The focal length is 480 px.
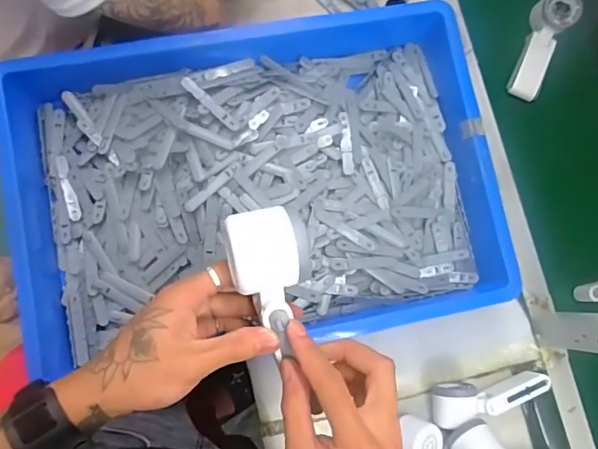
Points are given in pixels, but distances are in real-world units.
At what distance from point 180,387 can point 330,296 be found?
1.052 feet

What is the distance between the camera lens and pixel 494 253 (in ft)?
2.055

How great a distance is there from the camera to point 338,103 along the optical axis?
68.5 cm

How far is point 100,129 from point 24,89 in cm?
10.0

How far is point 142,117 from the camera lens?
0.640m

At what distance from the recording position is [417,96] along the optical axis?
0.698 meters

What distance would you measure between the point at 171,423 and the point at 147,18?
0.503m

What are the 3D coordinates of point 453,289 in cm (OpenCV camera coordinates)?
(21.5, 9.1, 66.6)

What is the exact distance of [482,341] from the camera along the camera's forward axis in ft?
2.222

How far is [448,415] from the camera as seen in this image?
621 millimetres

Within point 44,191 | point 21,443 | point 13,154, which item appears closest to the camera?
point 21,443

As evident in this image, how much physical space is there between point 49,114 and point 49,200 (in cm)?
11.9

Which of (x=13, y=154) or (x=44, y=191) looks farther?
(x=44, y=191)

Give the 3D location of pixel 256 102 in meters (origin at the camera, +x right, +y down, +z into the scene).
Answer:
(-0.057, -0.165, 0.655)

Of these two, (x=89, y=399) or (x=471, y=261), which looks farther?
(x=471, y=261)

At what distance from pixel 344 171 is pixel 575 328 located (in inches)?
14.25

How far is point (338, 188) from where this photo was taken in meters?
0.669

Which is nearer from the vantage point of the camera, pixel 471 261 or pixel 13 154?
pixel 13 154

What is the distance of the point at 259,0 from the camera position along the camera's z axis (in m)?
0.708

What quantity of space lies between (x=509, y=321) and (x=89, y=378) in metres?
0.567

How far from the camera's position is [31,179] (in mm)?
614

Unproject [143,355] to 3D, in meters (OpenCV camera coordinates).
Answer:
(-0.107, 0.090, 0.328)

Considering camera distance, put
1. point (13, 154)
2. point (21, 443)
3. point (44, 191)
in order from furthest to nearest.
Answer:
1. point (44, 191)
2. point (13, 154)
3. point (21, 443)
